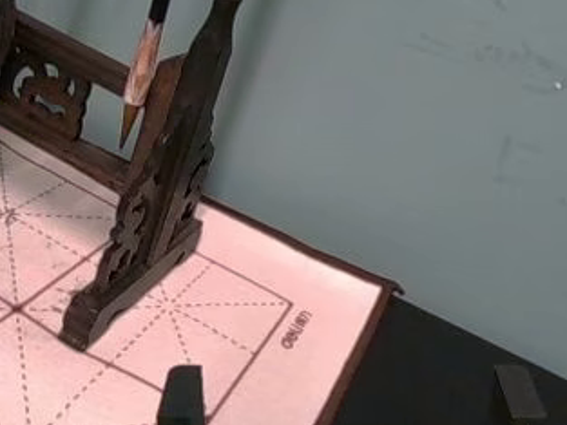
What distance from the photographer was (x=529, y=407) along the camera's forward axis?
15.5 cm

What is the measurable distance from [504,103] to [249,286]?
170 millimetres

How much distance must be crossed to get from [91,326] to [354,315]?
147 millimetres

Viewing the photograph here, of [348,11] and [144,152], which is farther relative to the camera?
[348,11]

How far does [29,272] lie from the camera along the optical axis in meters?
0.35

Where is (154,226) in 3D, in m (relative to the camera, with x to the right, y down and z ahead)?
(-0.058, 0.006, 0.328)

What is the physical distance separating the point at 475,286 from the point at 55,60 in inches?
10.50

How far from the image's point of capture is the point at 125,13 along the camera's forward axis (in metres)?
0.43

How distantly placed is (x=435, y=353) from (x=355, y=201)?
100 millimetres

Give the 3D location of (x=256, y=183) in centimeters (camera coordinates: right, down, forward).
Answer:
(-1.6, -1.8, 43.9)

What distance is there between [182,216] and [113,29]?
142 mm

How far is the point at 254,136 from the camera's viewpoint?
0.43 metres

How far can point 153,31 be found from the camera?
291 mm

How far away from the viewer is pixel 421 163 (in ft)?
1.33

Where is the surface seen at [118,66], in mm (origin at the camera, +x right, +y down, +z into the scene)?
(-73, -66, 317)

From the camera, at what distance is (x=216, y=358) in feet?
1.11

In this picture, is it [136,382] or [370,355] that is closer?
[136,382]

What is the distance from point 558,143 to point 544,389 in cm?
13.7

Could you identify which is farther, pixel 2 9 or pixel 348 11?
pixel 348 11

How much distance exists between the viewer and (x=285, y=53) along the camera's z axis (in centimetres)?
40.5

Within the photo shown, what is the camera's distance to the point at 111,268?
1.029 ft
